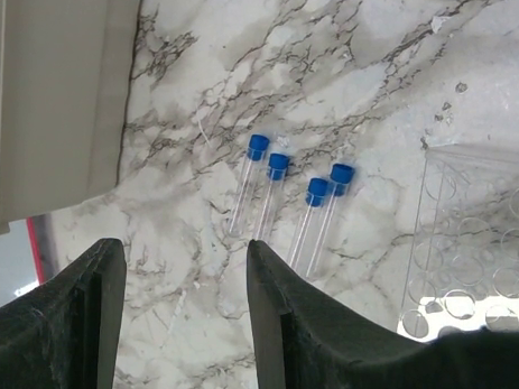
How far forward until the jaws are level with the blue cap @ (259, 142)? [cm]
Roughly 16.7 cm.
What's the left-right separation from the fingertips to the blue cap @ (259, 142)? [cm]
Right 4.7 cm.
